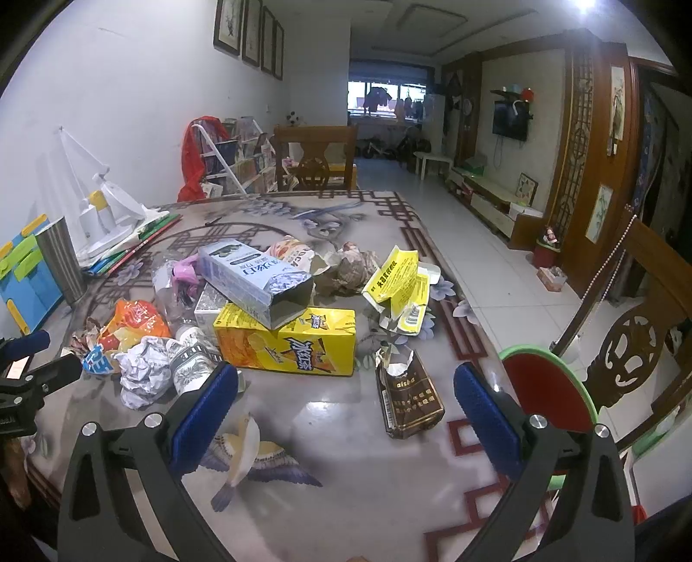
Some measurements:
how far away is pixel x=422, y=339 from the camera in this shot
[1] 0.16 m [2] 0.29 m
[2]
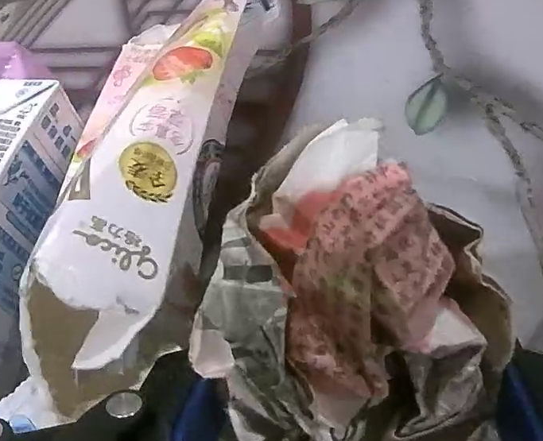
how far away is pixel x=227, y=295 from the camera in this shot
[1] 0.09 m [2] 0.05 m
[1]
